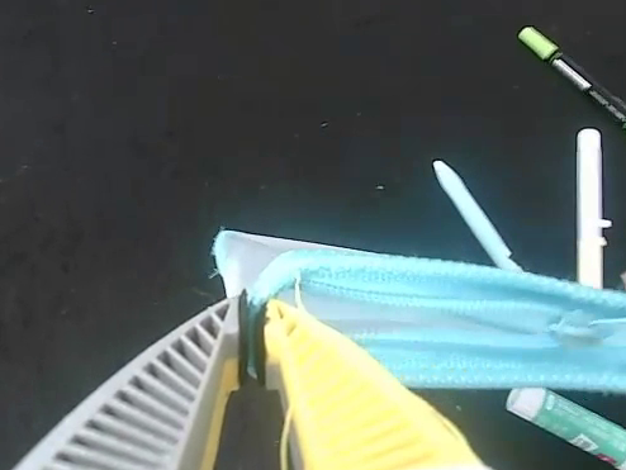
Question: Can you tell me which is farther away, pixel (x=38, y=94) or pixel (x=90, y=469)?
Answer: pixel (x=38, y=94)

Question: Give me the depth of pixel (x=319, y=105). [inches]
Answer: 15.3

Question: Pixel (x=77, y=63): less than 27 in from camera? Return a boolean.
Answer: True

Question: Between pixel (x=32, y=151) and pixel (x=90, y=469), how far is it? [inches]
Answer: 13.9

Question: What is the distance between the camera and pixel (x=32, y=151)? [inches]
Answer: 15.2

